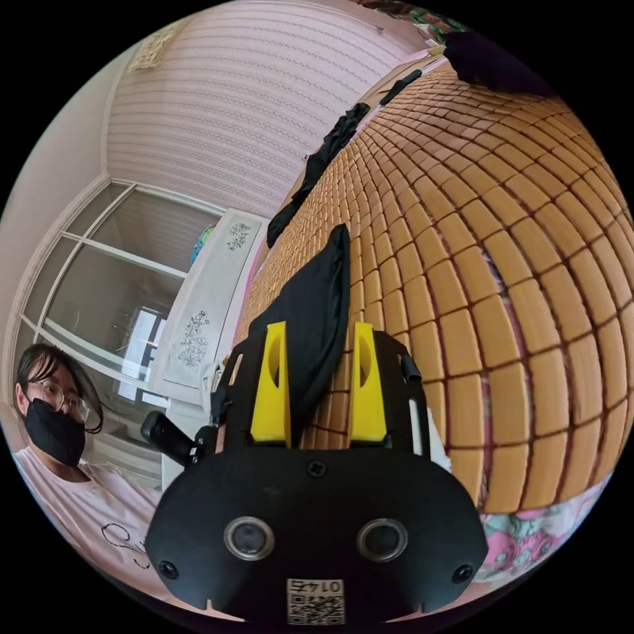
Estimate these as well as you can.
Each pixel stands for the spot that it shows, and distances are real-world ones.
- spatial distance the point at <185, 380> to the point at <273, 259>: 107.5 cm
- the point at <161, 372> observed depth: 105.2 cm
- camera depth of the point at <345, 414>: 17.2 cm
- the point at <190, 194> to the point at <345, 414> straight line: 273.3 cm
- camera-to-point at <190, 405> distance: 118.1 cm
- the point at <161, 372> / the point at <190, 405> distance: 34.6 cm
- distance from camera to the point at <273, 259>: 88.0 cm
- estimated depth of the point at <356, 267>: 23.4 cm
